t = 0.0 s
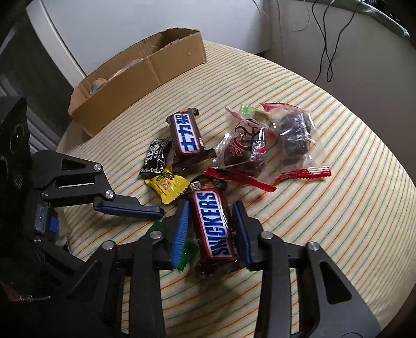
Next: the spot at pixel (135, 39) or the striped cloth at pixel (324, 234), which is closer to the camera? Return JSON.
{"answer": "striped cloth at pixel (324, 234)"}
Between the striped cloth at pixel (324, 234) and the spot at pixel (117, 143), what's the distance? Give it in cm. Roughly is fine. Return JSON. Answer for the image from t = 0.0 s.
{"answer_cm": 25}
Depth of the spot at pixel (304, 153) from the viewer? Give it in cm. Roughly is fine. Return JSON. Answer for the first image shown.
{"answer_cm": 12}
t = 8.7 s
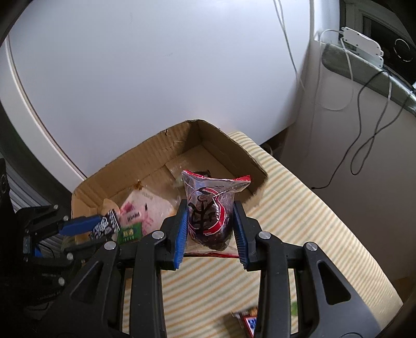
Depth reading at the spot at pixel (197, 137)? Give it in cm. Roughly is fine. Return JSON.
{"answer_cm": 29}
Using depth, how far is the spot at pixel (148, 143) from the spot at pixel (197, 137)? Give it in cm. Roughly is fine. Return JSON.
{"answer_cm": 9}
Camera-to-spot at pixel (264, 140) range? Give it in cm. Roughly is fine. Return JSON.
{"answer_cm": 47}
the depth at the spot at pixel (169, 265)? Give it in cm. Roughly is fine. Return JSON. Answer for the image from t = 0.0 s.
{"answer_cm": 6}
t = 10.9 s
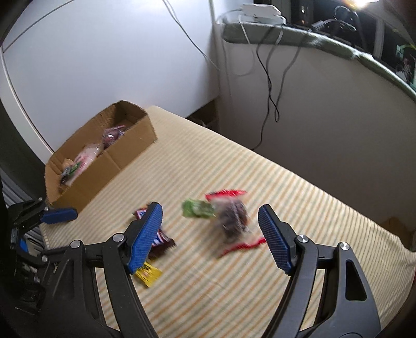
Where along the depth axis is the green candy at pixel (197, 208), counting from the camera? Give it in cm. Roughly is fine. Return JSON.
{"answer_cm": 21}
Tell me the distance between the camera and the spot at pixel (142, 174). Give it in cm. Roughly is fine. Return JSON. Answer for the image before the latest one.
{"answer_cm": 26}
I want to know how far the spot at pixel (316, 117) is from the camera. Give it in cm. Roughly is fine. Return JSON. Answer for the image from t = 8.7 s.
{"answer_cm": 43}
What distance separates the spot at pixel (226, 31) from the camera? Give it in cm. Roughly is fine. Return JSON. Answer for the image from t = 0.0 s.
{"answer_cm": 36}
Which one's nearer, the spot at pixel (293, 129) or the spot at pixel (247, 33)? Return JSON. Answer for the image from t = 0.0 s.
{"answer": "spot at pixel (293, 129)"}
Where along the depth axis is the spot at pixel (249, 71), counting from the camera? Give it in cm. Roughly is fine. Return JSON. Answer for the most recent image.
{"answer_cm": 47}
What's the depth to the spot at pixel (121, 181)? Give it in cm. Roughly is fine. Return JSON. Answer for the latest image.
{"answer_cm": 25}
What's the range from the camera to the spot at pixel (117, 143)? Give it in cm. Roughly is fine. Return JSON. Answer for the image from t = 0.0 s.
{"answer_cm": 19}
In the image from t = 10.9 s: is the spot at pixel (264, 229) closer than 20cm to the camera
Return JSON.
{"answer": true}
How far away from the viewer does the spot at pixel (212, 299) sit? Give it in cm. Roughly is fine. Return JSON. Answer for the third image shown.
{"answer_cm": 13}
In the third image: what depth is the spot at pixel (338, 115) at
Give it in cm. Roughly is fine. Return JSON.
{"answer_cm": 33}
